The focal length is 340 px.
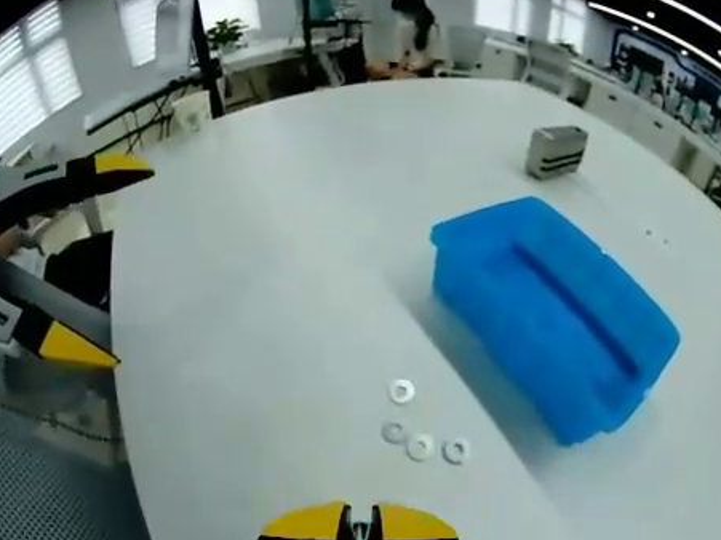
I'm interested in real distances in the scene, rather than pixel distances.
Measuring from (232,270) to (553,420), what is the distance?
26.8 centimetres

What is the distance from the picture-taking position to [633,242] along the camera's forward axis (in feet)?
1.029

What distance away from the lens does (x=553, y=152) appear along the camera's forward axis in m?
0.366

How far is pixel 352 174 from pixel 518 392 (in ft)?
0.956

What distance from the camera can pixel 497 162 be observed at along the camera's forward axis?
1.379 ft

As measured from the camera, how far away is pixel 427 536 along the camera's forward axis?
6.8 cm

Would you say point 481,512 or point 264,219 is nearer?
point 481,512

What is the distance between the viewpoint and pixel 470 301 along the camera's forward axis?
0.700 ft

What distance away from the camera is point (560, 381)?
0.504ft

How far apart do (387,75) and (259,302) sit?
2.188m

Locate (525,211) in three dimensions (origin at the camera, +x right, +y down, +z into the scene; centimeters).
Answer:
(13.5, -5.4, 25.7)

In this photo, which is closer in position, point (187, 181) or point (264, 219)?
point (264, 219)

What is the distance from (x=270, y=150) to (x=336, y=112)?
179mm

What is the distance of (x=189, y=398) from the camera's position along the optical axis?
7.57 inches

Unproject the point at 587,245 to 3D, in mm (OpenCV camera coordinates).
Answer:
(176, -29, 222)

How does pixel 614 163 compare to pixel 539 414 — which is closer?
pixel 539 414

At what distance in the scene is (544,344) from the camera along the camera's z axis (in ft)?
0.529

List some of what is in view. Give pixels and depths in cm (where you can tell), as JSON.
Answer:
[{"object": "blue container", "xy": [553, 333]}, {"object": "white table", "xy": [259, 251], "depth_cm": 29.2}, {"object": "mesh chair", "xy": [19, 491]}]
